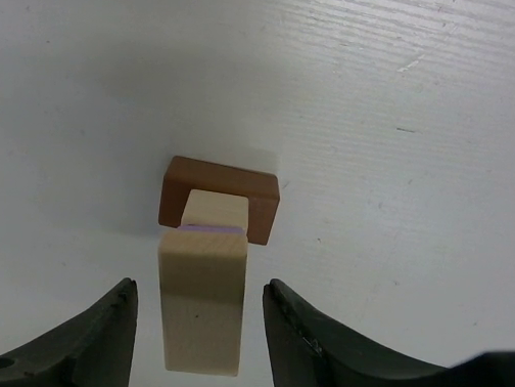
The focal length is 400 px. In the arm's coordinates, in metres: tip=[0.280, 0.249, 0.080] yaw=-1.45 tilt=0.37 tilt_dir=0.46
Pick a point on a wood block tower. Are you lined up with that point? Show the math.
Wood block tower: pixel (200, 254)
Where the gripper would land: (199, 286)
Gap right in the image ~ 0.002 m
Gap up in the image ~ 0.017 m
Image right, in the arm's axes = (cos(yaw), sin(yaw)) = (cos(-1.45), sin(-1.45)) = (0.121, -0.993)
Image up, in the arm's axes = (-sin(yaw), cos(yaw)) = (0.993, 0.121)
Move = gap right * image right + gap up * image up = 0.002 * (0.121, -0.993) + 0.017 * (0.993, 0.121) = (0.017, 0.000) m
New position = tip + move = (0.280, 0.249) + (0.017, 0.000) = (0.297, 0.249) m
Distance to move = sqrt(0.017**2 + 0.000**2) = 0.017 m
Lined up (within 0.02 m)? 0.017 < 0.02, so yes
